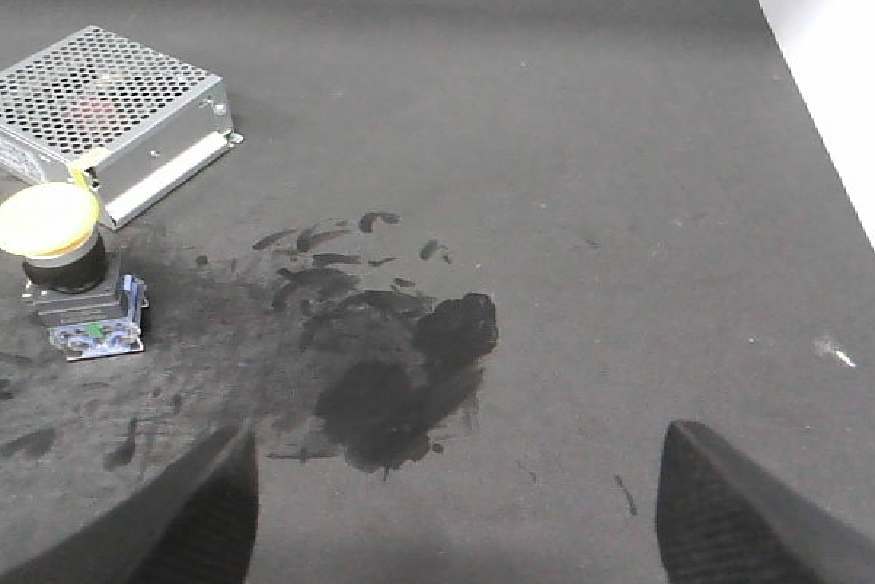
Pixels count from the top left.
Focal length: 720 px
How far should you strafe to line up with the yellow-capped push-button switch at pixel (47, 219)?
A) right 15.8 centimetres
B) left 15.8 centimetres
B
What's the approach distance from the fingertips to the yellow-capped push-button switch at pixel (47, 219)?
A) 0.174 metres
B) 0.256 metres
A
